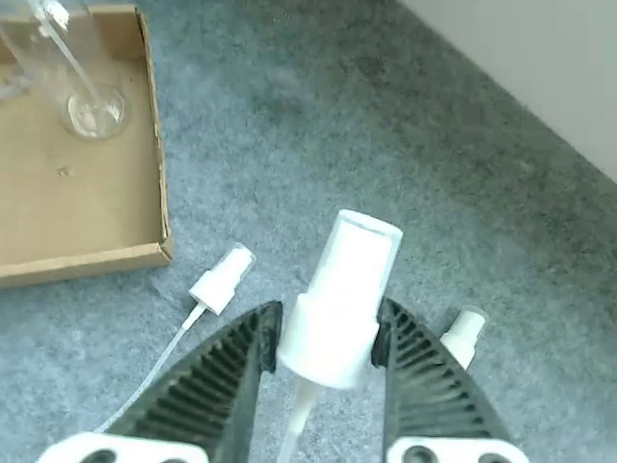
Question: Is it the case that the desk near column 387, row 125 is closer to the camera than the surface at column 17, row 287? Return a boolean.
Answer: false

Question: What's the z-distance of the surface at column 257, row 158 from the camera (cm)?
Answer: About 29.7 centimetres from the camera.

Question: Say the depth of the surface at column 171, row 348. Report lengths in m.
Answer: It's roughly 0.246 metres from the lens.

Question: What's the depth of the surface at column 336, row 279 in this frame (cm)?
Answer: 12.0 centimetres or so.

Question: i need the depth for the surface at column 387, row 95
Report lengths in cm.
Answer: Close to 32.5 centimetres.

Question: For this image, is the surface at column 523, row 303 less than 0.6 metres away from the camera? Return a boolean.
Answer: true

